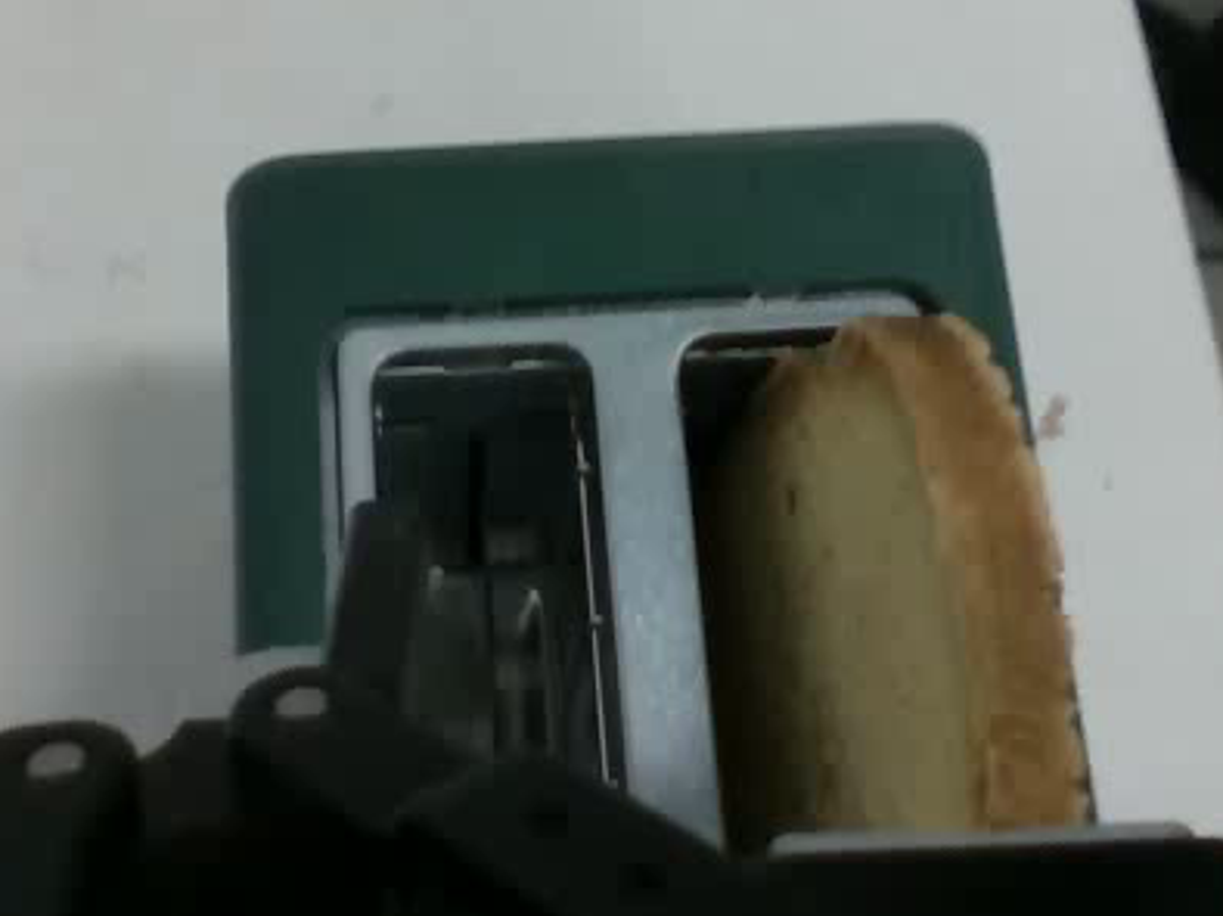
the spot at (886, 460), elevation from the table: 20cm
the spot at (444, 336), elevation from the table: 17cm
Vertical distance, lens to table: 45cm
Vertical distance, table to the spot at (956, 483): 22cm
